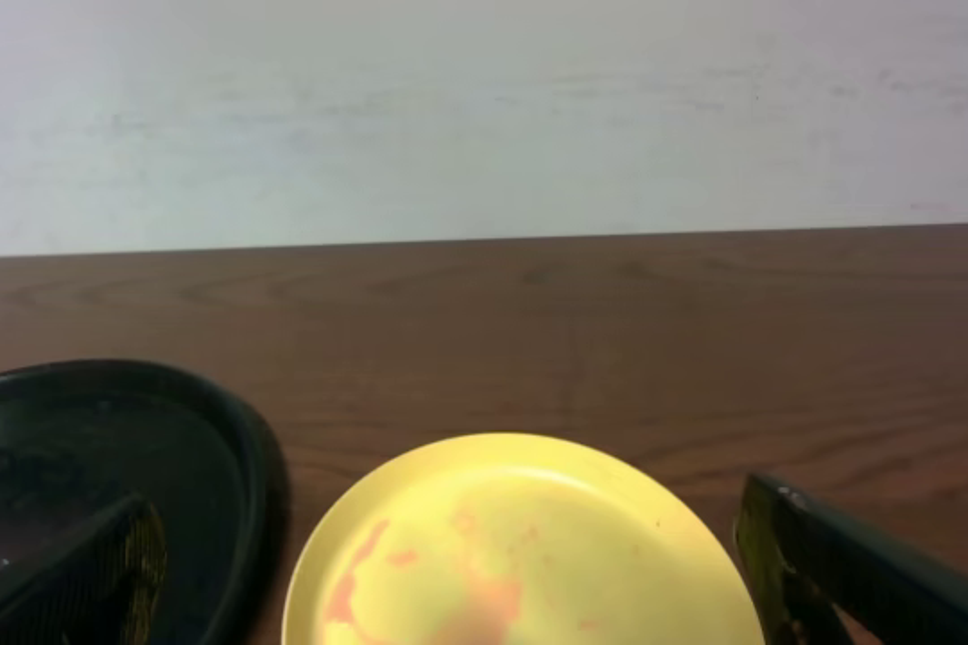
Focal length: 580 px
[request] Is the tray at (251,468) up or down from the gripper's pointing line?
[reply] In gripper coordinates, the vertical direction toward the tray at (251,468) is down.
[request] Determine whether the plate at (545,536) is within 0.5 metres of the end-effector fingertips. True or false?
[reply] true
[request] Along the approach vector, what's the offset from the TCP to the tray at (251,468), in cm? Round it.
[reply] Estimated 19 centimetres.
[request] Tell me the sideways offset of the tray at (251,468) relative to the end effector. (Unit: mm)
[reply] Roughly 103 millimetres to the left for the tray at (251,468).
